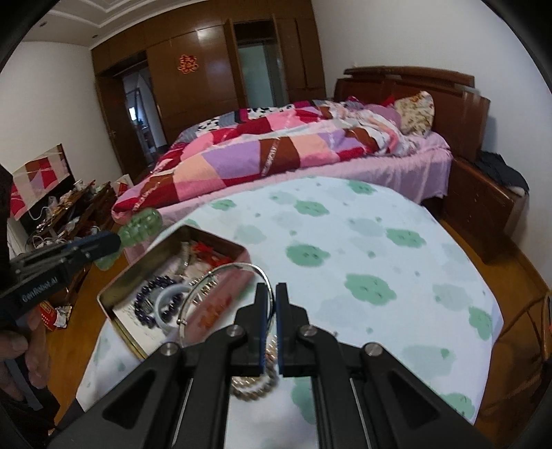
1. What's the 3D distance the surface at (141, 82) to the surface at (260, 89)?
Best guess: 243 cm.
2. So how much further back is the surface at (263, 132) than the surface at (357, 340), then?
Roughly 86 cm farther from the camera.
3. If I'm looking through this camera, how far away is the surface at (260, 89)?
321 cm.
